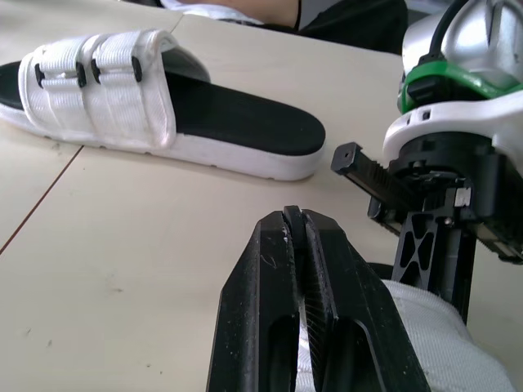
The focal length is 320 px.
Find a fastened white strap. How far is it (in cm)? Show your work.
Pixel: (93, 90)
Opposite edges: (20, 90), (167, 90)
Span in the image = 167 - 20 = 147 px
True span ≈ 10.2 cm
Depth = focal length · true span / span in the image = 320 · 10.2 / 147 = 22.2 cm
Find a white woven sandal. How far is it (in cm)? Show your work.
Pixel: (127, 91)
Opposite edges: (153, 155), (174, 38)
Span in the image = √((174 - 153)² + (155 - 38)²) = 119 px
True span ≈ 8.3 cm
Depth = focal length · true span / span in the image = 320 · 8.3 / 119 = 22.3 cm
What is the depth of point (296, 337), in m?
0.061
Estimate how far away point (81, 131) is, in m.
0.229
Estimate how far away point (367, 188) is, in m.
0.144
